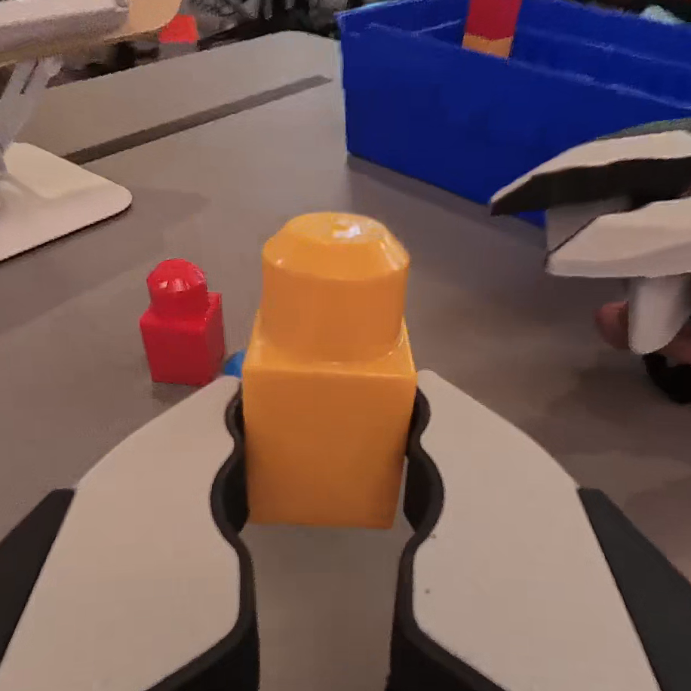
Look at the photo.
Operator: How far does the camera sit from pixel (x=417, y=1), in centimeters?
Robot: 56.5
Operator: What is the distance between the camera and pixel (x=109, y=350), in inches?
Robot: 12.8
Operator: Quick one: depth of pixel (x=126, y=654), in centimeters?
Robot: 6.4
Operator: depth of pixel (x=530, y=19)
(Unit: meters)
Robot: 0.609
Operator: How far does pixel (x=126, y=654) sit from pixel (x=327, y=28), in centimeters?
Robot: 369.7
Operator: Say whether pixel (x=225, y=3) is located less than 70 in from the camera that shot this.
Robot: No.
